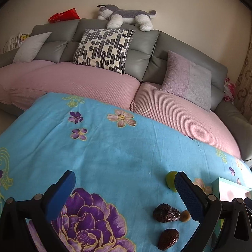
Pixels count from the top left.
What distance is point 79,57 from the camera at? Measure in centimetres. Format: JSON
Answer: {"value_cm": 67.5}
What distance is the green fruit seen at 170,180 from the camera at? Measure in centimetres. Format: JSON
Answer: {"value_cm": 21.8}
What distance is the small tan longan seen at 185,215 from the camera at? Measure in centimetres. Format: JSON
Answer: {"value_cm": 16.0}
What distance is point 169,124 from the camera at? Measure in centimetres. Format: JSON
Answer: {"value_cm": 45.2}
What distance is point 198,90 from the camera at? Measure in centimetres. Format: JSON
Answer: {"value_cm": 67.1}
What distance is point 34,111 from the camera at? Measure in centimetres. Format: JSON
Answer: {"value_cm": 26.8}
